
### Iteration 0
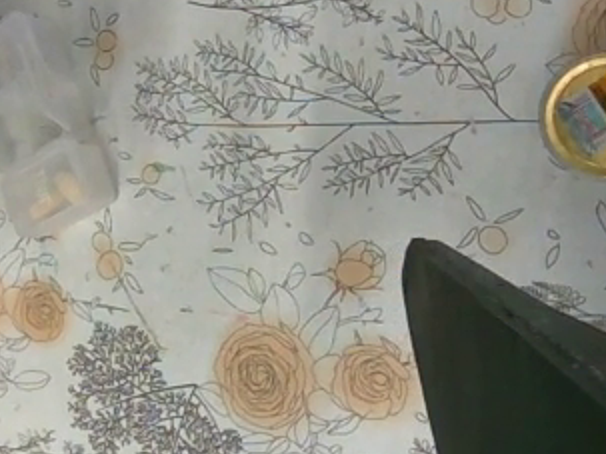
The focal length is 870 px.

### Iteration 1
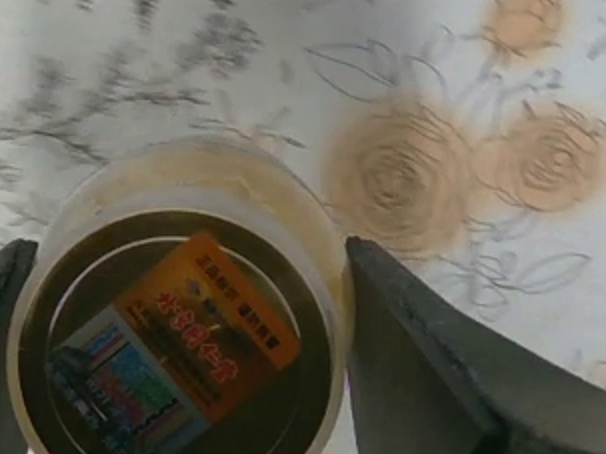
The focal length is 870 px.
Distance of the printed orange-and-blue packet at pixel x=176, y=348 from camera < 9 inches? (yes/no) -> yes
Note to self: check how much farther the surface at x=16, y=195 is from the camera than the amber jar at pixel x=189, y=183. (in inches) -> 5.2
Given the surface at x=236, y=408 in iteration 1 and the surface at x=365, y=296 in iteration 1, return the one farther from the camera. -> surface at x=365, y=296 in iteration 1
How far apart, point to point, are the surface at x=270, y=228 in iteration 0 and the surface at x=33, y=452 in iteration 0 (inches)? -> 5.9
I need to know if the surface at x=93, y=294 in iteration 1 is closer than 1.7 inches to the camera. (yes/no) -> no
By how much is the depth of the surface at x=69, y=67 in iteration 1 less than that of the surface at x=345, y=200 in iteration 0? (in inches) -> 2.9
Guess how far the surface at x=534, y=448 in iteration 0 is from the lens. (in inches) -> 3.9
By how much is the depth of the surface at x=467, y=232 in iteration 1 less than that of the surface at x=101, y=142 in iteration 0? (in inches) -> 3.8
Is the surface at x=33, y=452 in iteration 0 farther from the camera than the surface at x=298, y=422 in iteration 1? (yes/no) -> yes
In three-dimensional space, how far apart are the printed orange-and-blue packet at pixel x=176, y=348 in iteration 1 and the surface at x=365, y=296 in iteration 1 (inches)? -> 1.4
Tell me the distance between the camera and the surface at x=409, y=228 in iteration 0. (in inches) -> 11.9
